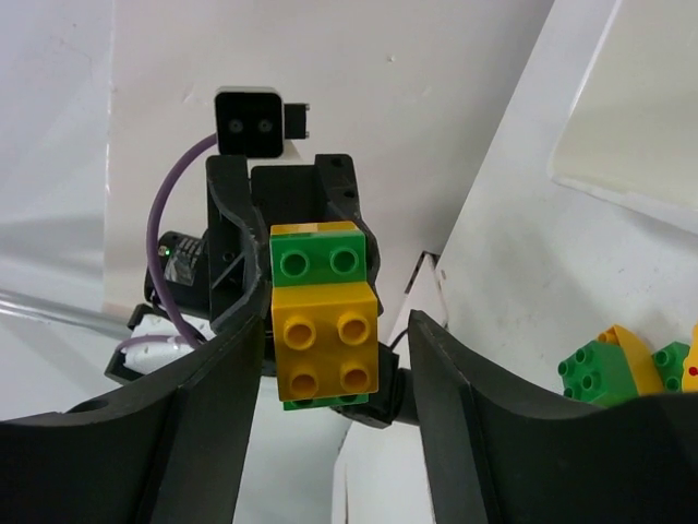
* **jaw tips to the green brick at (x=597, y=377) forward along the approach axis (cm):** 2
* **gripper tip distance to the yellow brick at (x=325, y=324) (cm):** 2
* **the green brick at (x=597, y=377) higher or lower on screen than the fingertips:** lower
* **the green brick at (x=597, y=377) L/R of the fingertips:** right
